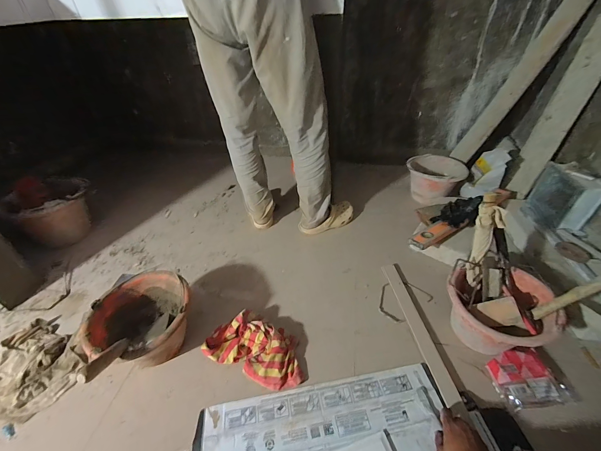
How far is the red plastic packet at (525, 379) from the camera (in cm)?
69.4
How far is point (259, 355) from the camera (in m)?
0.717
